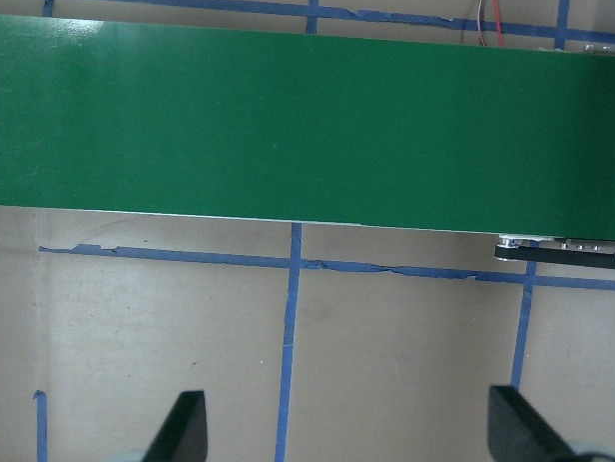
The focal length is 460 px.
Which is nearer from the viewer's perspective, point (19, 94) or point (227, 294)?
point (19, 94)

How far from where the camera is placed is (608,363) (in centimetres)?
48.4

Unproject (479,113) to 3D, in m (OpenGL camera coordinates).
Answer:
(0.141, 0.096, -0.378)

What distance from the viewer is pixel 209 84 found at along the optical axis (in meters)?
0.372

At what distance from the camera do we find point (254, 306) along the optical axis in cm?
46.9

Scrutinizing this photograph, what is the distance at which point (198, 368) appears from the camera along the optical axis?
0.476m

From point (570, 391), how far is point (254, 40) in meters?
0.468

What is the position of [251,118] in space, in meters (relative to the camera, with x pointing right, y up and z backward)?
(-0.046, 0.091, -0.376)

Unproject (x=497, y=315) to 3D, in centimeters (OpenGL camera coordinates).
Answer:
(19.5, -8.6, -47.5)

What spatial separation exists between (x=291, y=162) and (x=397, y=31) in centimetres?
17.4

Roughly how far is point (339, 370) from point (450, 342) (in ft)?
0.386

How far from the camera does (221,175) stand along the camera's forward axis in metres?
0.379

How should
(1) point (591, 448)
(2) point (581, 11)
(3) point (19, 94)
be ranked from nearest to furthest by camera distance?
(3) point (19, 94) < (2) point (581, 11) < (1) point (591, 448)

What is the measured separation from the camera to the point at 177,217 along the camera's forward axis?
1.492ft

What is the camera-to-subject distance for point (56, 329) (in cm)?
46.7

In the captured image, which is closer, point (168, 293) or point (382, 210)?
point (382, 210)

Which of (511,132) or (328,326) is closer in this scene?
(511,132)

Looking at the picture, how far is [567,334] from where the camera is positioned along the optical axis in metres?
0.479

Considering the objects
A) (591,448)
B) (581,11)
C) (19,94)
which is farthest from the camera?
(591,448)

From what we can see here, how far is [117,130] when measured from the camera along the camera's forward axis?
0.375m

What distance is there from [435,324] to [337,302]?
10.3 centimetres

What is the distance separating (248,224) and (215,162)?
94mm

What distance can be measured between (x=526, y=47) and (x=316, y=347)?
0.357 meters
